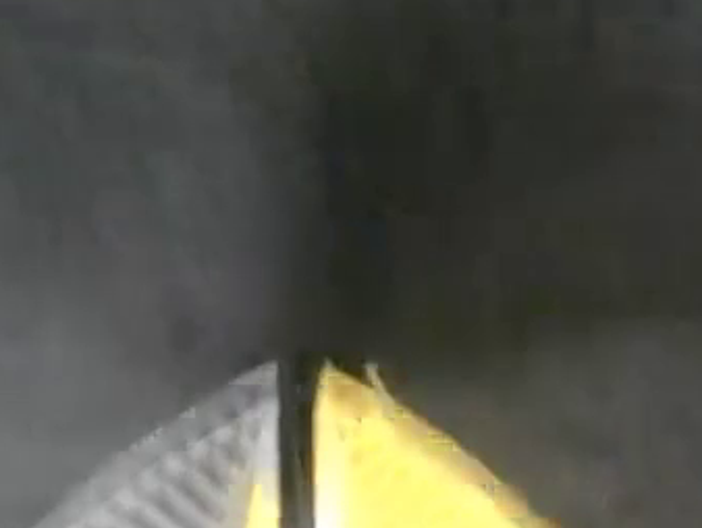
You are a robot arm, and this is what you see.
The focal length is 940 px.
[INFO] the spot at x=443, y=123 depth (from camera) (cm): 11
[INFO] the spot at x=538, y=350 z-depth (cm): 12
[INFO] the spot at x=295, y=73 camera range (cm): 11
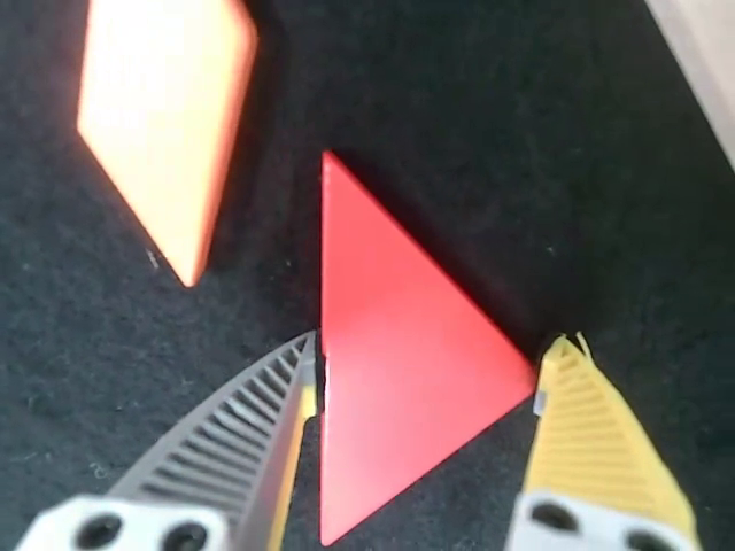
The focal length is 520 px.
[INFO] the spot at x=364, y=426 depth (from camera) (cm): 12
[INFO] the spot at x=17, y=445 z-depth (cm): 14
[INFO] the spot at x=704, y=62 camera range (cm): 9
